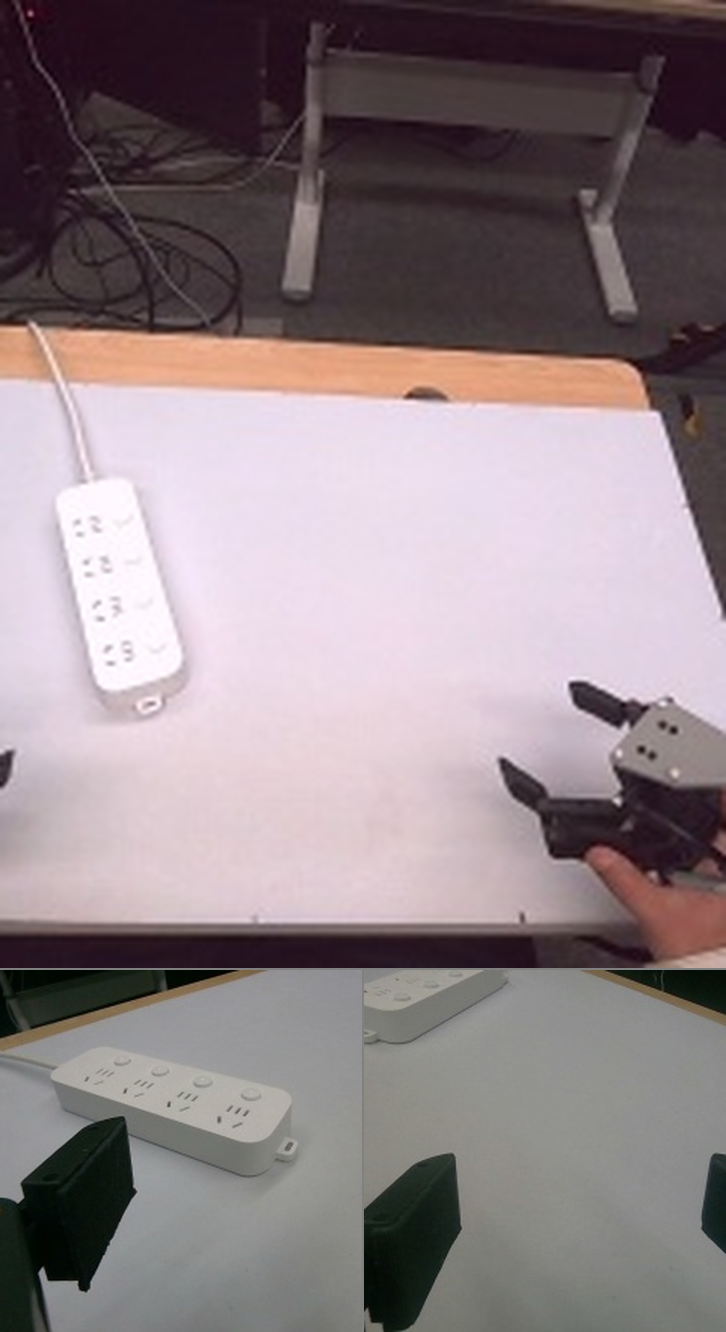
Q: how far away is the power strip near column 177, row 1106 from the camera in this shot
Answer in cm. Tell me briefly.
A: The range from the camera to the power strip near column 177, row 1106 is 24.2 centimeters.
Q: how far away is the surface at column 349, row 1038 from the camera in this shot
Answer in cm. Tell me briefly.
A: The range from the camera to the surface at column 349, row 1038 is 35.9 centimeters.
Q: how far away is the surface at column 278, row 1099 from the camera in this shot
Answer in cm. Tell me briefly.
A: The range from the camera to the surface at column 278, row 1099 is 23.5 centimeters.
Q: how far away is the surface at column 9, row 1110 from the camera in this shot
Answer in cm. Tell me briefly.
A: The range from the camera to the surface at column 9, row 1110 is 32.2 centimeters.
